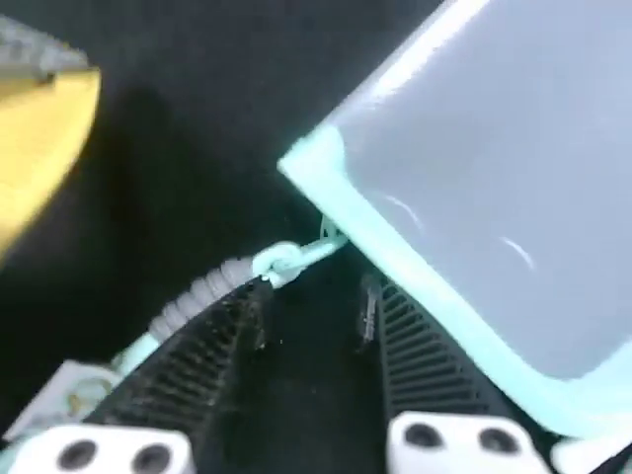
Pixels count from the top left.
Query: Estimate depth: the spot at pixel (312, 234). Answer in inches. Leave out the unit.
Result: 5.6
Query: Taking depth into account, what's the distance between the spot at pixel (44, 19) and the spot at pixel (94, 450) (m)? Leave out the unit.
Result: 0.136
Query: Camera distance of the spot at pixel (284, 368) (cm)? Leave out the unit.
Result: 14.6
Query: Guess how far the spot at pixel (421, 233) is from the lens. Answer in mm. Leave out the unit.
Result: 140
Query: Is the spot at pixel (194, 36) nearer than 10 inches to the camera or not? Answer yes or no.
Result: Yes
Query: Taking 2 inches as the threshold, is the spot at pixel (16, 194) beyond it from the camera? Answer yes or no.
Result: Yes
